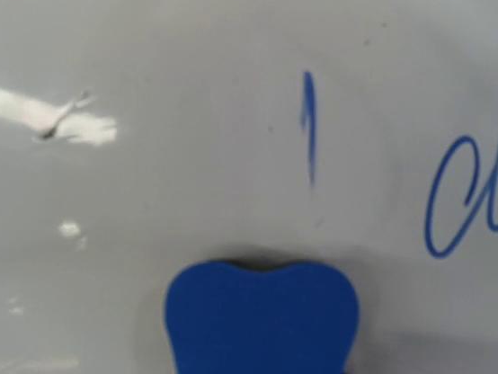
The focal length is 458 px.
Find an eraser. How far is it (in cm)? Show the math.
Position in the image: (260, 316)
Opposite edges: (165, 315), (359, 315)
Apparent size = 359 - 165 = 194 px
Physical size ~ 3.8 cm
Depth = focal length * physical size / apparent size = 458 * 3.8 / 194 = 9.0 cm
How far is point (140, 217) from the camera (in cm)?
10.0
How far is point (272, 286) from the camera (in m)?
0.088
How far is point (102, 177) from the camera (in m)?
0.098
